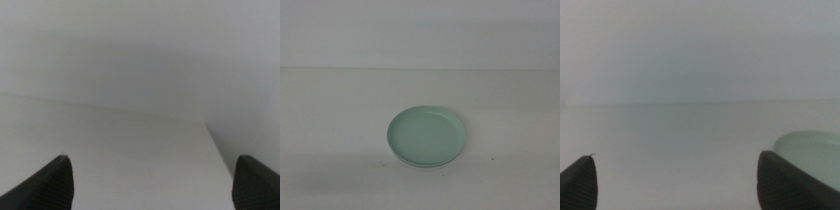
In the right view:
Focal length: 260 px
Depth estimate for the mint bowl at (821, 155), please. Use cm.
Answer:
Approx. 46.5 centimetres.
Relative to where the hand is now, is the mint bowl at (821, 155) left or right?
Answer:
Right.
